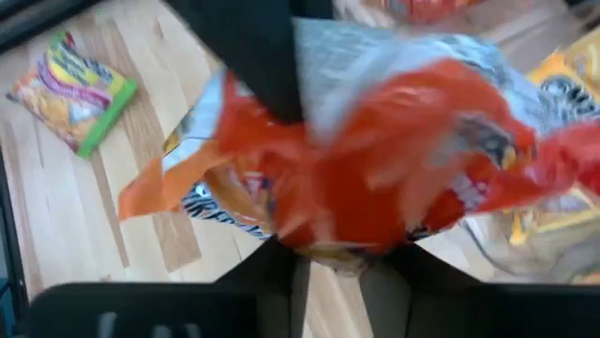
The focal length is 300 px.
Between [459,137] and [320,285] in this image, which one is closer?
[459,137]

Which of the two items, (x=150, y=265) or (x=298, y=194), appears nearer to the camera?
(x=298, y=194)

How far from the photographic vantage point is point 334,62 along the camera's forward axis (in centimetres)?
7.1

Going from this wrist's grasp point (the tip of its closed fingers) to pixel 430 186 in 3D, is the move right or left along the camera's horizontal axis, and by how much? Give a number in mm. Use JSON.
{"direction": "right", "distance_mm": 21}

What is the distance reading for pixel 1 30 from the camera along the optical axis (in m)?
0.445

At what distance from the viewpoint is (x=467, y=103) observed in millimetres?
71

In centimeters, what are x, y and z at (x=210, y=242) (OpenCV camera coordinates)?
(-10.6, 8.2, 35.0)

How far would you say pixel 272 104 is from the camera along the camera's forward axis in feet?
0.235

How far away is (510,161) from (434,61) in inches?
1.29

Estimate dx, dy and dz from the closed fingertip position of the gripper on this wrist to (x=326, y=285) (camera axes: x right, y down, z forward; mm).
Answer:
(16, 103, 212)

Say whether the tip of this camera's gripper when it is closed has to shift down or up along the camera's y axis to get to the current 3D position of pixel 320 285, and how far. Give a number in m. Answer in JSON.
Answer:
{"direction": "down", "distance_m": 0.103}

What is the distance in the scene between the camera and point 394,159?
0.071m

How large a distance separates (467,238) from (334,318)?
6.31 inches

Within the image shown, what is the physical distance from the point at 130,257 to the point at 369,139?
0.383 m

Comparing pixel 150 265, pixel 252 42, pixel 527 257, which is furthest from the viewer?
pixel 150 265

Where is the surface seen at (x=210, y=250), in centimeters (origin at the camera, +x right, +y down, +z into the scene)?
(-10.5, 9.1, 34.8)

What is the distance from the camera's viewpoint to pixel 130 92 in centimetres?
39.0

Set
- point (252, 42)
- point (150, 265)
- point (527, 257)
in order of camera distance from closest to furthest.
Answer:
1. point (252, 42)
2. point (527, 257)
3. point (150, 265)

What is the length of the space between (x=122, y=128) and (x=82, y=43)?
0.158 metres

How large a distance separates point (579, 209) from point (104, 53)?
577mm

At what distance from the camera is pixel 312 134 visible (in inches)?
2.83

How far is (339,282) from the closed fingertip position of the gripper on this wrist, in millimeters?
235

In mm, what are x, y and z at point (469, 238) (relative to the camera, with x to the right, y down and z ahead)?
(171, 69, 308)

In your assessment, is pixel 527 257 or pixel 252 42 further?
pixel 527 257

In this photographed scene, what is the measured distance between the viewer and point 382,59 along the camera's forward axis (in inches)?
2.86

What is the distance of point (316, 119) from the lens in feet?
0.234

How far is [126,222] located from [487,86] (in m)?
0.404
